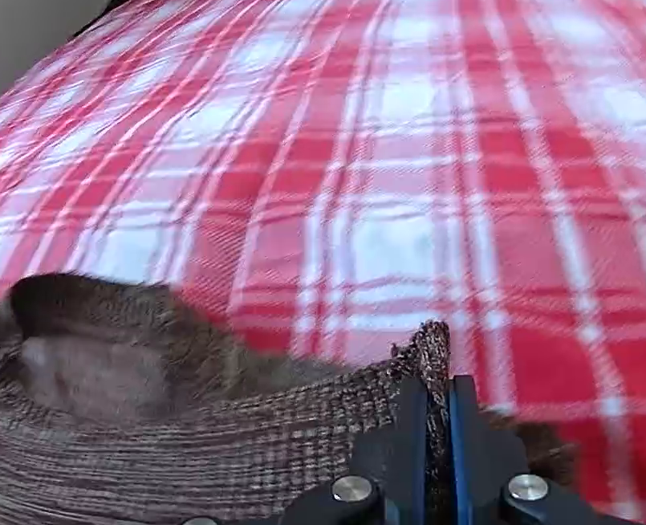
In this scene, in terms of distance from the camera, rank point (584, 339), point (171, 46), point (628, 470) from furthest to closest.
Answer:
1. point (171, 46)
2. point (584, 339)
3. point (628, 470)

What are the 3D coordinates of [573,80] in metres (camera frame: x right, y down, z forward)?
(0.184, -0.140, 0.320)

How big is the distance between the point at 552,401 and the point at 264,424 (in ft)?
0.334

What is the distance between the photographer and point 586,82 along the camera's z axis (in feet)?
1.032

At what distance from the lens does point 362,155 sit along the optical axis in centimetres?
29.8

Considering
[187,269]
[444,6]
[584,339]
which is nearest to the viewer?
[584,339]

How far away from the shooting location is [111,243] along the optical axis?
0.289 m

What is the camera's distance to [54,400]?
0.202m

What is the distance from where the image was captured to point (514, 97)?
315mm

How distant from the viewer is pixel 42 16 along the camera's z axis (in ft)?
5.129

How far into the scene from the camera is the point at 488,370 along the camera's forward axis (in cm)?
17.2

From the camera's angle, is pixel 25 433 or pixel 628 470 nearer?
pixel 628 470

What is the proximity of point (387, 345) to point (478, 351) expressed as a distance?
0.118ft

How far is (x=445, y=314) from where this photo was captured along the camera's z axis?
0.195m

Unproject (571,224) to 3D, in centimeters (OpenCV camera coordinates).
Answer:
(11.8, -1.9, 21.5)

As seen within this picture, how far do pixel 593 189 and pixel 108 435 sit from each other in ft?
0.846

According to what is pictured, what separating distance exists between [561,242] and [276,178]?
17.2 cm

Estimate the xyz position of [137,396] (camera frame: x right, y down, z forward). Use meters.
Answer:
(-0.079, 0.054, 0.190)

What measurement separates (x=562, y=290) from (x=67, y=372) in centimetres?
23.0

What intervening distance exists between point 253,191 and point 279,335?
11.5 centimetres

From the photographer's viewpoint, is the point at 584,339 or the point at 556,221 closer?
the point at 584,339

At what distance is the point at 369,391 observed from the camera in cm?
16.1

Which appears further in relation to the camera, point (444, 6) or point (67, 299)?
point (444, 6)
